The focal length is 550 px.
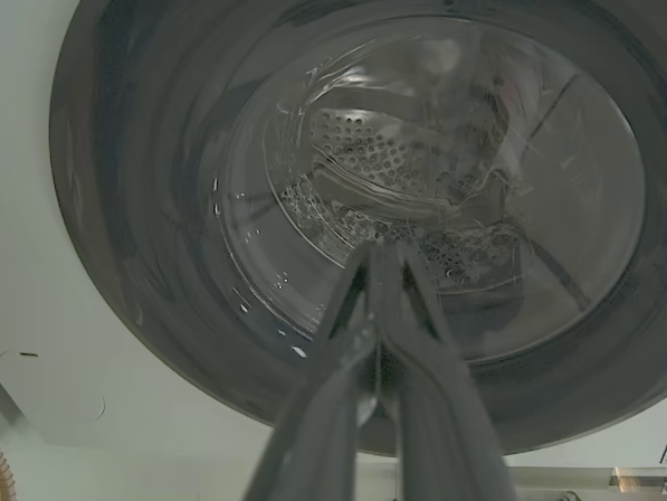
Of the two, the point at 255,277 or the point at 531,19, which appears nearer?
the point at 531,19

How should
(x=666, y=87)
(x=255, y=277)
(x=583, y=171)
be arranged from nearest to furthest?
(x=666, y=87), (x=583, y=171), (x=255, y=277)

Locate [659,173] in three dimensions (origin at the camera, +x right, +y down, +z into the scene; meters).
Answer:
(0.203, -0.048, 0.322)

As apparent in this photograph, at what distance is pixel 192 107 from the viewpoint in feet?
1.14

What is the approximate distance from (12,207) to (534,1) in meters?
0.40

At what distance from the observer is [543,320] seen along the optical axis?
437 millimetres

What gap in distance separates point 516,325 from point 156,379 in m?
0.34

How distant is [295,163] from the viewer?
0.41 meters

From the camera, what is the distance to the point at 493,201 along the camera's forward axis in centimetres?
40.7

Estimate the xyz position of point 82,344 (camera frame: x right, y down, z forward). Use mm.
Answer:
(-233, 88, 526)

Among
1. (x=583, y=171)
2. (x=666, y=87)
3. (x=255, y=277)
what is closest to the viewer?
(x=666, y=87)

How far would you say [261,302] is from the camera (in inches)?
18.14

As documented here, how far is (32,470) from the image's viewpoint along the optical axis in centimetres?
70.0

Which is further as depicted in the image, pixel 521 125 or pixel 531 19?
pixel 521 125

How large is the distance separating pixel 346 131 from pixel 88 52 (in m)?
0.17

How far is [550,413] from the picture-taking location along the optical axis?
1.506 feet

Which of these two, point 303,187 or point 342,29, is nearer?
point 342,29

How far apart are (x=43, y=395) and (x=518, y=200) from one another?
20.68 inches

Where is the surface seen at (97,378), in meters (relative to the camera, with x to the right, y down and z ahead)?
(-0.232, 0.127, 0.557)

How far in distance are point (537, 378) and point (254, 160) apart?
0.29 metres

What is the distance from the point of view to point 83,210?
15.20 inches

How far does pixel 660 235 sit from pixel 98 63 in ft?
1.21

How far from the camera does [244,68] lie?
0.34 m
